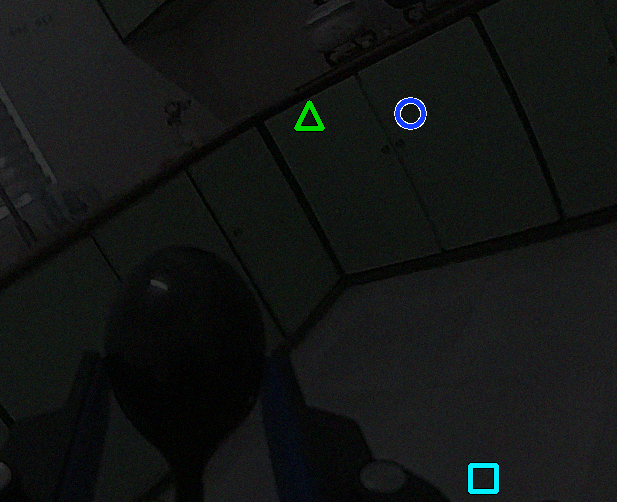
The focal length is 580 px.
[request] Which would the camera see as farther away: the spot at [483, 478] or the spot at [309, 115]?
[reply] the spot at [309, 115]
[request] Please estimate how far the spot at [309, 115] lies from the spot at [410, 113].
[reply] 0.39 m
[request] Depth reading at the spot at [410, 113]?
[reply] 1.84 m
